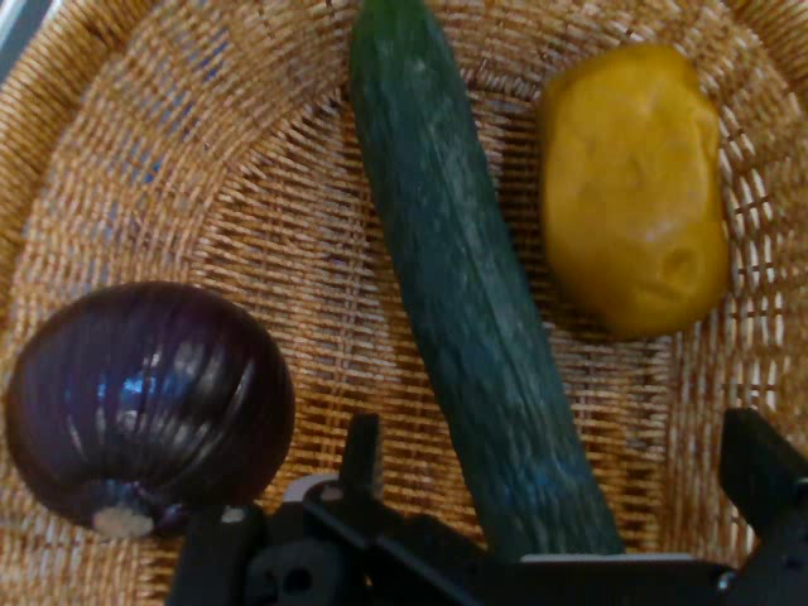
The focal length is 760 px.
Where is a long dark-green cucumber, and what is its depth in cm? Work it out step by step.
Pixel: (469, 314)
Endpoints: (405, 307), (521, 266)
Span in the image = sqrt((521 - 405)^2 + (307 - 266)^2) = 123 px
True span: about 3.8 cm
Depth = focal length * true span / span in the image = 760 * 3.8 / 123 = 23.5 cm
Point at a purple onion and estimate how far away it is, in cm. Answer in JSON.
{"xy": [149, 403], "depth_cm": 19.8}
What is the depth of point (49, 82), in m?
0.235
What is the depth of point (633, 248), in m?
0.222
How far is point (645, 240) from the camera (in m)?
0.222
